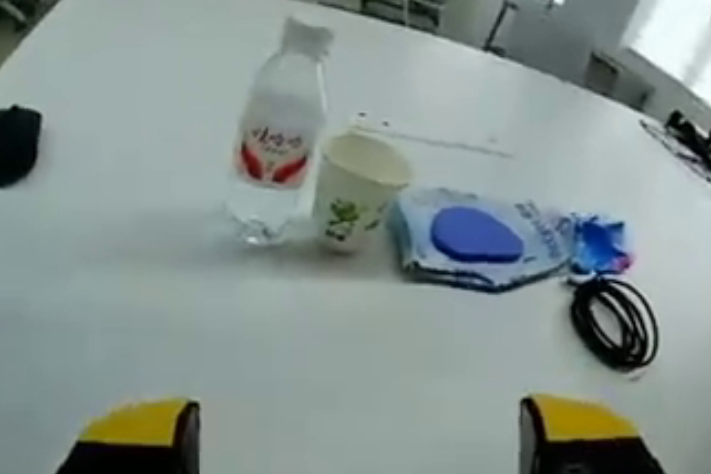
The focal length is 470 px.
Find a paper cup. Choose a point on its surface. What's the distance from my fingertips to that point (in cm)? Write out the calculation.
Where the fingertips would meet: pixel (349, 379), depth: about 12.4 cm
Paper cup: pixel (362, 180), depth: about 33.6 cm
Ahead = object depth - fingertip depth = 33.6 - 12.4 = 21.2 cm
Right of the fingertips: about 0.5 cm
Down from the fingertips: about -6.4 cm
Total distance = sqrt(ahead^2 + right^2 + down^2) = sqrt(21.2^2 + 0.5^2 + (-6.4)^2) = 22.2 cm
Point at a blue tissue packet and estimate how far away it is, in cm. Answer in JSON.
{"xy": [461, 238], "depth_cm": 44.2}
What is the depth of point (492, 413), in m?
0.301
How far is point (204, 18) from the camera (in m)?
0.738
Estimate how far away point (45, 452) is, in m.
0.177
